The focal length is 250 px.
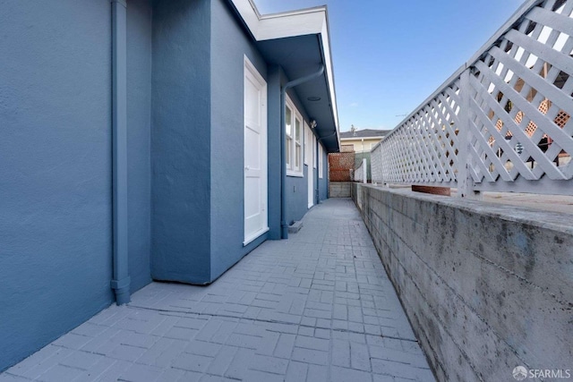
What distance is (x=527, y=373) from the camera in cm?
70

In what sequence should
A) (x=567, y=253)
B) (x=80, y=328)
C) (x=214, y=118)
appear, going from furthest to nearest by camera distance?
(x=214, y=118) > (x=80, y=328) > (x=567, y=253)

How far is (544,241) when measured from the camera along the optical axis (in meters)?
0.65

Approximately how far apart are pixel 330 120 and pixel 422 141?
530 cm

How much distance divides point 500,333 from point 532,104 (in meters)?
1.07

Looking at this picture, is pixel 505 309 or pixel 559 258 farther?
pixel 505 309

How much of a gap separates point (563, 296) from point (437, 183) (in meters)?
1.97

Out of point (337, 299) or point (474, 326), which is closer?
point (474, 326)

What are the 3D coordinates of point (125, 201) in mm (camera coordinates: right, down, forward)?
(-1365, 91, 2086)

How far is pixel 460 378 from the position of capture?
1.04 metres

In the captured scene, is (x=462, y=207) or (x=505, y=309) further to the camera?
(x=462, y=207)

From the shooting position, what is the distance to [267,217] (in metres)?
4.15

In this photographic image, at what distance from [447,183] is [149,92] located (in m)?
2.95

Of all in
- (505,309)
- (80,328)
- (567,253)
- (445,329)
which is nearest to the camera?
(567,253)

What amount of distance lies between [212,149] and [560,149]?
2.35 m

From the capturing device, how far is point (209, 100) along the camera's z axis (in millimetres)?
2369

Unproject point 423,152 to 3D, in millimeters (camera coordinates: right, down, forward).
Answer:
(1559, -440, 2805)

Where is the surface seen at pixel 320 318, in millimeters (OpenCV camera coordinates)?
(266, 980, 1893)

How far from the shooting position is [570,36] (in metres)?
1.00

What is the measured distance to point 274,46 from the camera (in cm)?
350

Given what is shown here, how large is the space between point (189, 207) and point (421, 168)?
8.64 ft

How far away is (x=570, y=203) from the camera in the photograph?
1.99m

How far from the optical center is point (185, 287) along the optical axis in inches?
94.3
